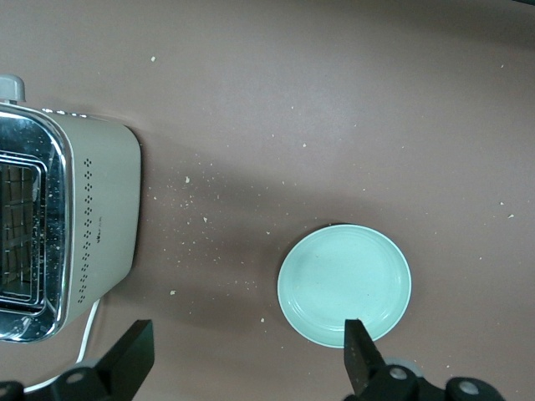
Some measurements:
Find the gripper displacement, left-right and up-down in the camera view, that aligns it with the toaster located at 71,164. Roughly is fine. Don't use digits.
left one hundred eighty-five millimetres / up eighty-seven millimetres
What's the distance from the claw tips to the blue plate located at 344,271? Roughly is fine. Don't use digits.
three hundred sixty-one millimetres
how far away is the toaster located at 71,164 from the camera in this shot
Roughly is fine. Don't use digits.
three hundred fifteen millimetres
